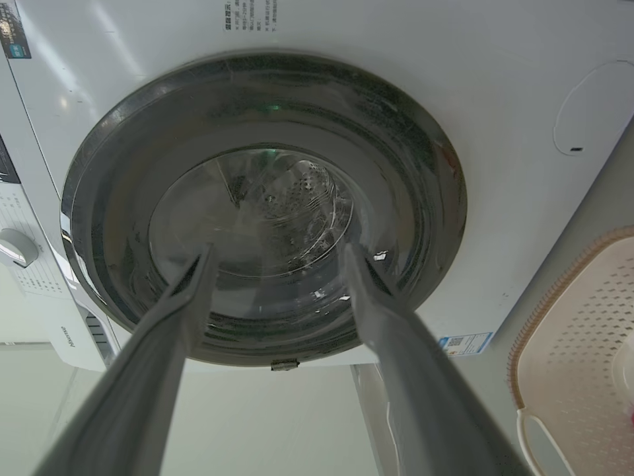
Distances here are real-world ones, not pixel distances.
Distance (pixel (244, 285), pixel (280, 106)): 31.1 cm
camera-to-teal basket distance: not visible
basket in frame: yes
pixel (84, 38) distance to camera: 26.4 cm
